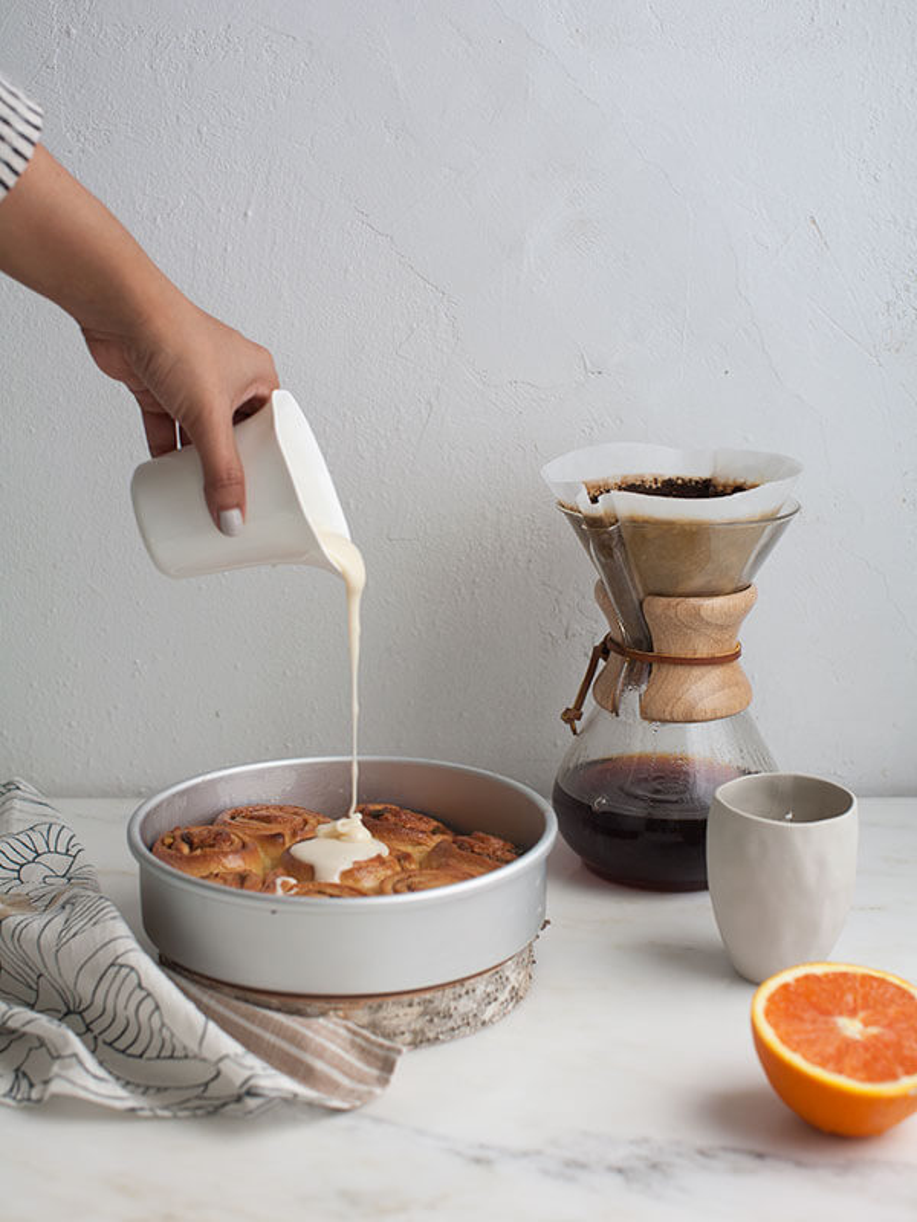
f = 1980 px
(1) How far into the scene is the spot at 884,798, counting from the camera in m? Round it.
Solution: 1.4 m
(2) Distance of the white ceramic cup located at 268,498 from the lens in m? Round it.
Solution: 1.0 m
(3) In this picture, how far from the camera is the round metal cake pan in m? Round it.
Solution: 1.0 m
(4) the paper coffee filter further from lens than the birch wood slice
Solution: yep
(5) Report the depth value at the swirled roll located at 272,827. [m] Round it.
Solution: 1.1 m
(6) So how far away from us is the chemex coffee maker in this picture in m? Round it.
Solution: 1.2 m
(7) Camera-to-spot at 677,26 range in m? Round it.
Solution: 1.3 m
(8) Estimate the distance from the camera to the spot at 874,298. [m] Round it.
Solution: 1.3 m
